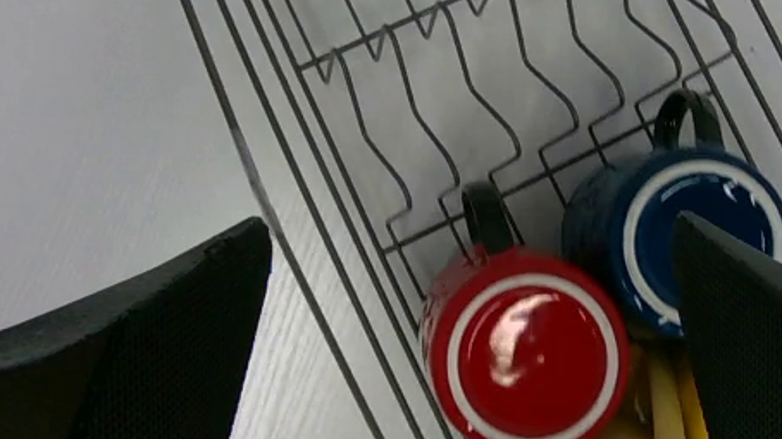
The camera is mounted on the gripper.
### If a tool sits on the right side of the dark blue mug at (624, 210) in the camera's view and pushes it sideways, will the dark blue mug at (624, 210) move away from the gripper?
no

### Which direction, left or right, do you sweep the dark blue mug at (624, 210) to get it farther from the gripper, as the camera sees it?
right

